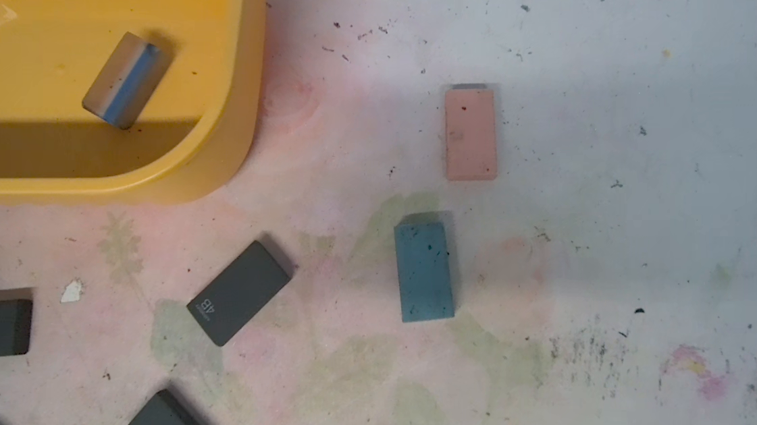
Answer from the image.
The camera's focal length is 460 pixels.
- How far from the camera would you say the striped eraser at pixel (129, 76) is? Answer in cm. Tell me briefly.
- The camera sees the striped eraser at pixel (129, 76) at a depth of 23.5 cm.
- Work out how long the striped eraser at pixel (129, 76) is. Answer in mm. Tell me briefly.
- Lengthwise, the striped eraser at pixel (129, 76) comes in at around 44 mm.
